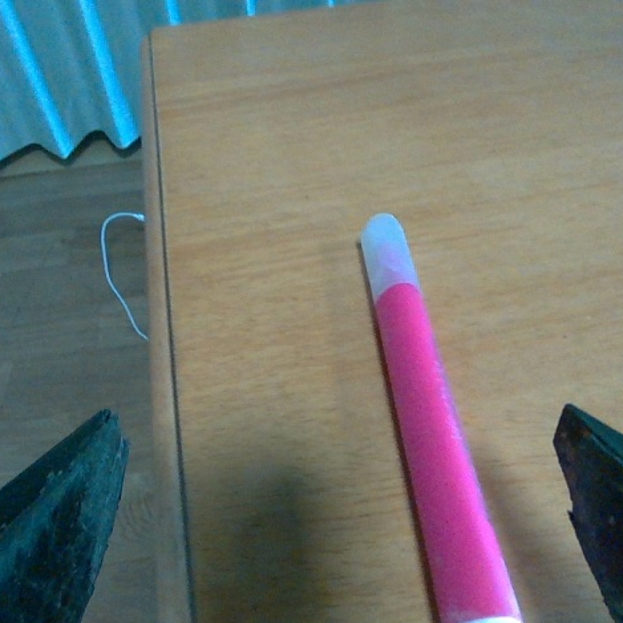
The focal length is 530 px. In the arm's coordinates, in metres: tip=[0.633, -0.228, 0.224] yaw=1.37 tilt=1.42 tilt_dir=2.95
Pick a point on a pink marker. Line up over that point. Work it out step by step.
Pink marker: at (474, 594)
Going straight down, the gripper lands at: (324, 549)
Offset right in the picture ≈ 0.030 m
Offset up in the picture ≈ -0.015 m
Picture right, in the arm's axes = (cos(yaw), sin(yaw)) = (cos(1.37), sin(1.37)) = (0.199, 0.980)
Picture up, in the arm's axes = (-sin(yaw), cos(yaw)) = (-0.980, 0.199)
Move = offset right · picture right + offset up · picture up = 0.030 · (0.199, 0.980) + (-0.015) · (-0.980, 0.199) = (0.021, 0.026) m
New position = tip + move = (0.633, -0.228) + (0.021, 0.026) = (0.654, -0.202) m
Length of the move = √(0.021² + 0.026²) = 0.033 m
Lined up already (within 0.02 m)? 0.033 ≥ 0.02, so no
